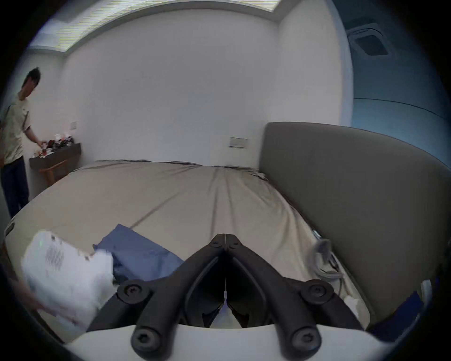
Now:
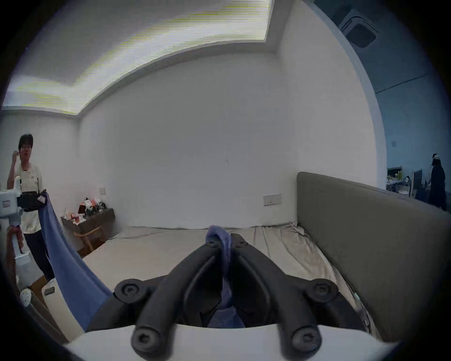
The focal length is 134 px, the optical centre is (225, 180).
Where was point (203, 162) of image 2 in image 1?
[178, 96]
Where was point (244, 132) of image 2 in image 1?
[223, 76]
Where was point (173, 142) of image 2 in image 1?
[154, 75]
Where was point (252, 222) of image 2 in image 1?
[214, 161]
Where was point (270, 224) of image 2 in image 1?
[231, 165]
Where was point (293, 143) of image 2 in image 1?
[267, 97]
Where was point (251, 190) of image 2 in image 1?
[219, 129]
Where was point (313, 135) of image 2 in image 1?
[288, 96]
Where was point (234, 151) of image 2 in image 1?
[209, 90]
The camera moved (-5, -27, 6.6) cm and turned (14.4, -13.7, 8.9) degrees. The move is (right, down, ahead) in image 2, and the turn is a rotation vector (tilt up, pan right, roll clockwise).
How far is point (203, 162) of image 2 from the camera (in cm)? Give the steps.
Same point in image 1: (178, 96)
Lens distortion: too large to triangulate
Estimated depth ~ 121.0 cm
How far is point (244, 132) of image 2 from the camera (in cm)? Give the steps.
Same point in image 1: (223, 76)
Lens distortion: too large to triangulate
Estimated depth ~ 114.5 cm
